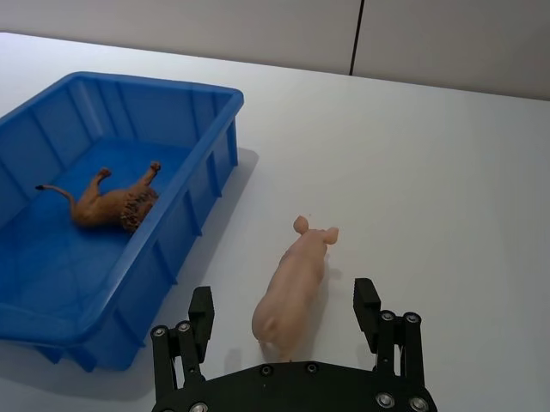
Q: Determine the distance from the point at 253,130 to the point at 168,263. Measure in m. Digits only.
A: 0.213
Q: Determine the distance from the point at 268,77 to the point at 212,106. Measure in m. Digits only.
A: 0.194
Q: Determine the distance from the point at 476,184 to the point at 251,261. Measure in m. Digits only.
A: 0.227
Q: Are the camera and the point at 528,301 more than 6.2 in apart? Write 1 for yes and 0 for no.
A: 1
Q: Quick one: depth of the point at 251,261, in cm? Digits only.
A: 26.2
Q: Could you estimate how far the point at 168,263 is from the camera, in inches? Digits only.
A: 8.9
